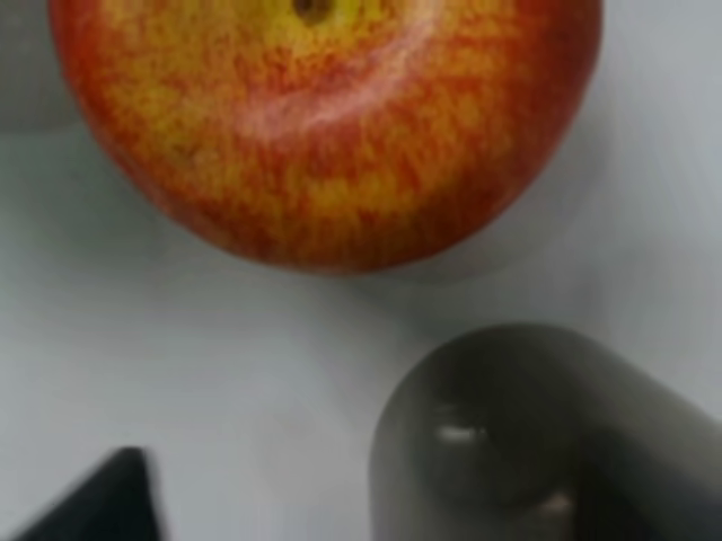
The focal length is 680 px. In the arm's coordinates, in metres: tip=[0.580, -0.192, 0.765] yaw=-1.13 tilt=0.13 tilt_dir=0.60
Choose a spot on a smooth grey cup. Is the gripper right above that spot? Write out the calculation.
Smooth grey cup: pixel (531, 441)
Going straight down, the gripper lands at: (381, 356)
Error right in the image ≈ 0.035 m
Error up in the image ≈ -0.021 m
Image right, in the arm's axes = (cos(yaw), sin(yaw)) = (cos(-1.13), sin(-1.13)) = (0.427, -0.904)
Image up, in the arm's axes = (-sin(yaw), cos(yaw)) = (0.904, 0.427)
Move = error right × image right + error up × image up = 0.035 × (0.427, -0.904) + (-0.021) × (0.904, 0.427) = (-0.004, -0.041) m
Goal = tip + move = (0.580, -0.192) + (-0.004, -0.041) = (0.576, -0.233) m
Length of the move = √((-0.004)² + (-0.041)²) = 0.041 m
Lined up (within 0.02 m)? 0.041 ≥ 0.02, so no
